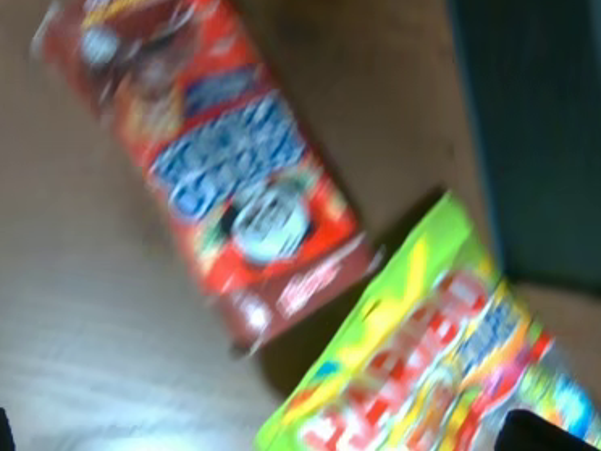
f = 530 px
Should a planner that only sees the left half of the picture be able to grasp the green Haribo bag seen at (438, 382)?
[A] yes [B] no
B
Suppose a half-photo thumbnail must include the part of the green Haribo bag seen at (438, 382). Which half, right or left, should it show?
[A] left [B] right
B
